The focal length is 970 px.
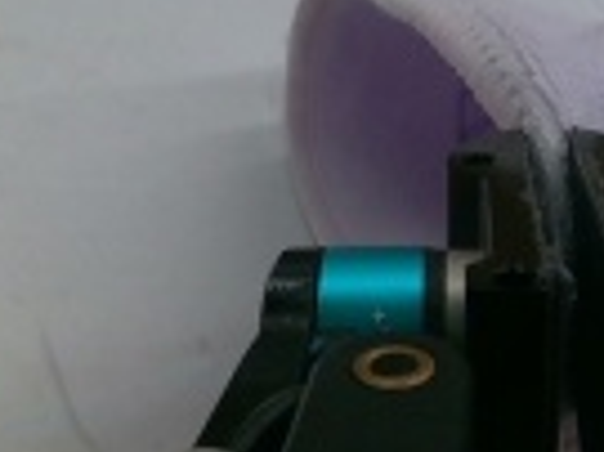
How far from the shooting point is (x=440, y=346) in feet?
0.239

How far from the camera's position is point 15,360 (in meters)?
0.156

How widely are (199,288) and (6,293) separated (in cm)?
3.0

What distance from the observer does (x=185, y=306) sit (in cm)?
16.6

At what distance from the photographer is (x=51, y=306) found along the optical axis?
0.533 feet

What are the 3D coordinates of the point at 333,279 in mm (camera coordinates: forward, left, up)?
(85, -3, -5)

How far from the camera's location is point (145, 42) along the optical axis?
200mm

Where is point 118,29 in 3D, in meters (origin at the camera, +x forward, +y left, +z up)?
(0.201, 0.036, 0.040)

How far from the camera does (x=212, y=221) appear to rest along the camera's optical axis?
17.7cm

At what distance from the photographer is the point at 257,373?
8.0 centimetres

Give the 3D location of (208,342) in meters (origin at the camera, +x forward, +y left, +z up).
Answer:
(0.163, 0.014, -0.019)

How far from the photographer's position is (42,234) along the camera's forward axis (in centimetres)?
17.0

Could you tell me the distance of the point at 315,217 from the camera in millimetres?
176
